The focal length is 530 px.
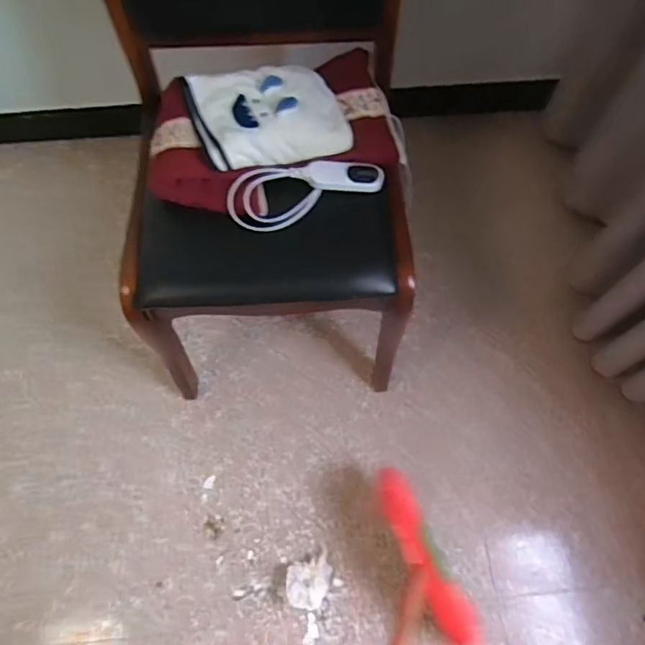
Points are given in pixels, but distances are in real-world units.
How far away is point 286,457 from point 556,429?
1.836 feet

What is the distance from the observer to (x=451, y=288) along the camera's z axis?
4.506 feet

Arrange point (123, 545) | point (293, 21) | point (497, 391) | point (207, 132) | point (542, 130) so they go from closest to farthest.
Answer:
point (207, 132)
point (293, 21)
point (123, 545)
point (497, 391)
point (542, 130)

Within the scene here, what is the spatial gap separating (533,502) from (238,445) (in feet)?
1.969

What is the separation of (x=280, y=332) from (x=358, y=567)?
20.02 inches

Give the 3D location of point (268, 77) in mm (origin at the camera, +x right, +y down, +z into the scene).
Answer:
(-82, -377, 821)

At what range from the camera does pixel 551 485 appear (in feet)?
3.507

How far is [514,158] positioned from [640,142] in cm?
39.6

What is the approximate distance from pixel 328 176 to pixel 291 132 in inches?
3.32

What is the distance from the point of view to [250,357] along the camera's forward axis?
3.854ft

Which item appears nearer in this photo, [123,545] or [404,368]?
[123,545]

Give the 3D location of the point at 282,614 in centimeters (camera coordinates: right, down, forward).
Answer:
(-7.2, 52.9, 96.9)

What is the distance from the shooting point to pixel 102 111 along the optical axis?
1555 mm

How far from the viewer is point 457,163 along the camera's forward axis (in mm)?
1435

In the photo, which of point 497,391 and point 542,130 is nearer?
point 497,391

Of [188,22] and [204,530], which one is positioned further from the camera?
[204,530]

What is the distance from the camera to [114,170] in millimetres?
1438

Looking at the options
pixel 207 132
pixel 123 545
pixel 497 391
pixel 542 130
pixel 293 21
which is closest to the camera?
pixel 207 132

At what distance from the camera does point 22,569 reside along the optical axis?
1002 mm

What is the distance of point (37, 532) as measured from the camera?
1029 mm

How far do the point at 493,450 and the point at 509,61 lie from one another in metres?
0.918

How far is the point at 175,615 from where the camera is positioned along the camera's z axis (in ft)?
3.162

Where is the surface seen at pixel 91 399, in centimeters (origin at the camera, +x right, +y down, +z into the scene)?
(-49.0, 16.4, 113.2)
